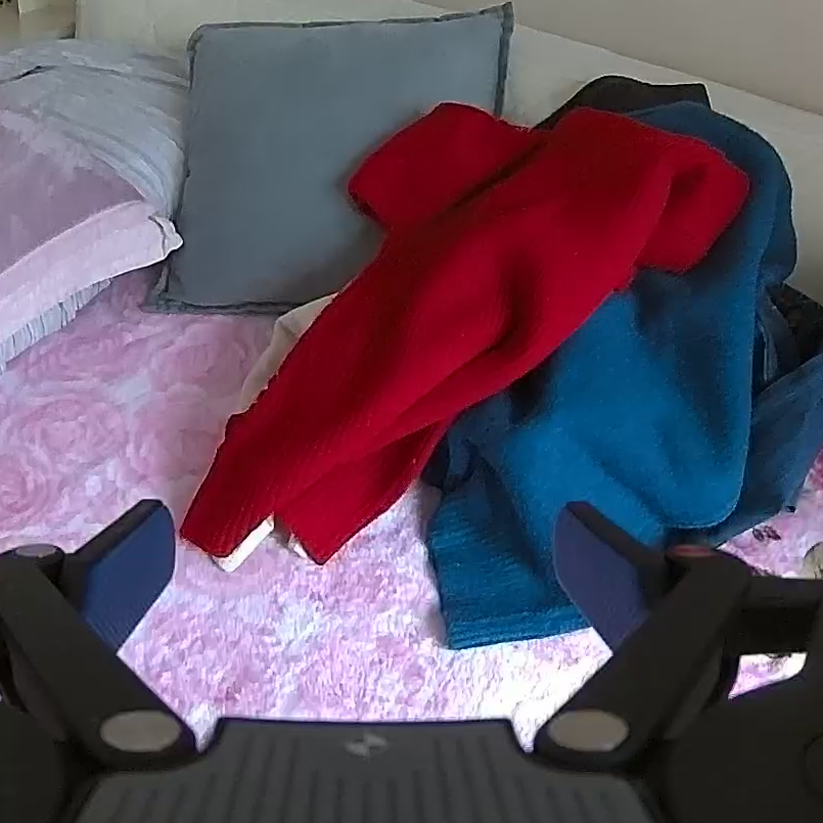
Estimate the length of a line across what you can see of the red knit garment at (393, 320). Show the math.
Actual size ≈ 52.4 cm
Endpoints: (210, 468), (640, 122)
Size in the image = √((640 − 210)² + (468 − 122)²) = 552 px
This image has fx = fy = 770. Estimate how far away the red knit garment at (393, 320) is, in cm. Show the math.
Distance = focal length × actual size ÷ size in the image = 770 × 52.4 ÷ 552 = 73.1 cm
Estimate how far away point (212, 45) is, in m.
0.978
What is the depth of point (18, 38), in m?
1.498
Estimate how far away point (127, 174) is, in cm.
93.2
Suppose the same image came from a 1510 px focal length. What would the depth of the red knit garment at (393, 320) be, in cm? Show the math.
Distance = focal length × actual size ÷ size in the image = 1510 × 52.4 ÷ 552 = 143.3 cm
